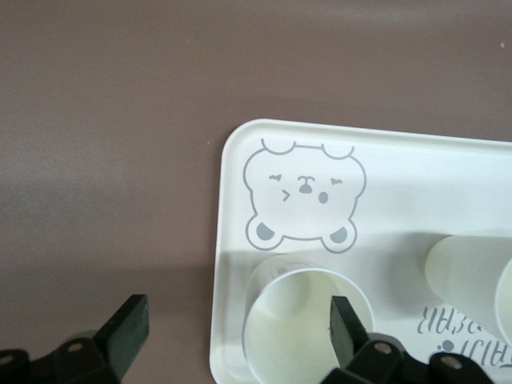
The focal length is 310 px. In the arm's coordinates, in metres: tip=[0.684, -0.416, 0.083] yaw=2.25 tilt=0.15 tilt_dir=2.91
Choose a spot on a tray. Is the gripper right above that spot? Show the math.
Tray: pixel (388, 194)
Spot straight below the gripper: (233, 274)
Error right in the picture ≈ 0.133 m
Error up in the picture ≈ 0.063 m
Picture right, in the arm's axes = (cos(yaw), sin(yaw)) = (cos(2.25), sin(2.25)) = (-0.628, 0.778)
Picture up, in the arm's axes = (-sin(yaw), cos(yaw)) = (-0.778, -0.628)
Move = error right * picture right + error up * picture up = 0.133 * (-0.628, 0.778) + 0.063 * (-0.778, -0.628) = (-0.133, 0.064) m
Target = tip + move = (0.684, -0.416) + (-0.133, 0.064) = (0.551, -0.352) m
Length of the move = sqrt((-0.133)^2 + 0.064^2) = 0.148 m
Lined up (within 0.02 m)? 0.148 >= 0.02, so no
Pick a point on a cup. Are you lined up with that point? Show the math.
Cup: pixel (286, 346)
Spot straight below the gripper: (233, 274)
Error right in the picture ≈ 0.036 m
Error up in the picture ≈ -0.046 m
Picture right, in the arm's axes = (cos(yaw), sin(yaw)) = (cos(2.25), sin(2.25)) = (-0.628, 0.778)
Picture up, in the arm's axes = (-sin(yaw), cos(yaw)) = (-0.778, -0.628)
Move = error right * picture right + error up * picture up = 0.036 * (-0.628, 0.778) + (-0.046) * (-0.778, -0.628) = (0.013, 0.057) m
Target = tip + move = (0.684, -0.416) + (0.013, 0.057) = (0.697, -0.359) m
Length of the move = sqrt(0.013^2 + 0.057^2) = 0.058 m
Lined up (within 0.02 m)? 0.058 >= 0.02, so no
